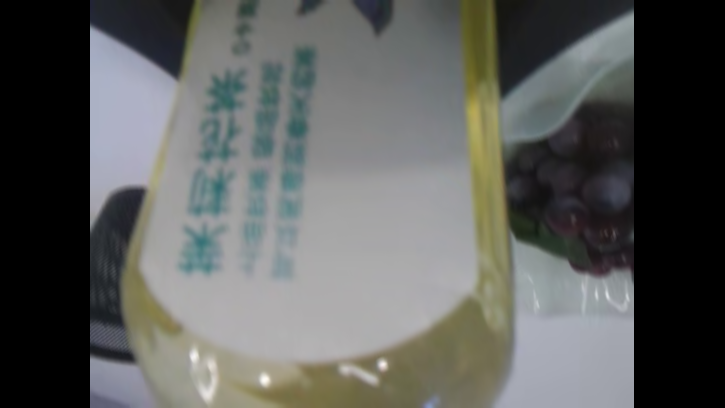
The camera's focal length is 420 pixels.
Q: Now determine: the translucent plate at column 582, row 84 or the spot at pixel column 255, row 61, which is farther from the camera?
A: the translucent plate at column 582, row 84
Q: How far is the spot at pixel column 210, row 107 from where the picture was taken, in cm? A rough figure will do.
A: 7 cm
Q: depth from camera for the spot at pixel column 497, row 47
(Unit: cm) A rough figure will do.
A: 8 cm
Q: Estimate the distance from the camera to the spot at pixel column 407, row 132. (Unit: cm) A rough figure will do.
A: 6 cm
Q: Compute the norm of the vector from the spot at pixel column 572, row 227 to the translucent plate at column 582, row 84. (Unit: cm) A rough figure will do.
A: 7 cm
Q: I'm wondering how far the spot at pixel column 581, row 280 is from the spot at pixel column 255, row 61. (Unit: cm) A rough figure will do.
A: 31 cm
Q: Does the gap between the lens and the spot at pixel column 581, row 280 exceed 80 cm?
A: no
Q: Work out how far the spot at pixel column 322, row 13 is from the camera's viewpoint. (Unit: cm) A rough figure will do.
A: 6 cm
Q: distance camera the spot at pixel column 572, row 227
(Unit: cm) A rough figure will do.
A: 20 cm
